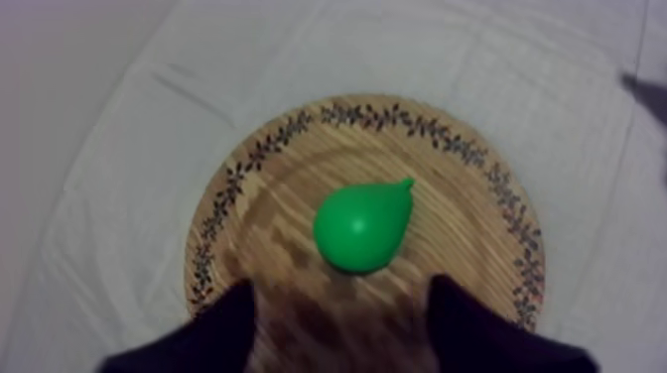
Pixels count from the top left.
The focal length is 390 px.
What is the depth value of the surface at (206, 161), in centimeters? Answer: approximately 40.7 centimeters
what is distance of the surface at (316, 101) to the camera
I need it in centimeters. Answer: approximately 36.5 centimeters
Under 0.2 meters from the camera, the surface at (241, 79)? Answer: nope
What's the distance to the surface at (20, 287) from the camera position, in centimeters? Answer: approximately 40.8 centimeters
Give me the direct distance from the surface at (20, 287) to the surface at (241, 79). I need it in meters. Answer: approximately 0.442 meters
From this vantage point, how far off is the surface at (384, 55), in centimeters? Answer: approximately 37.9 centimeters
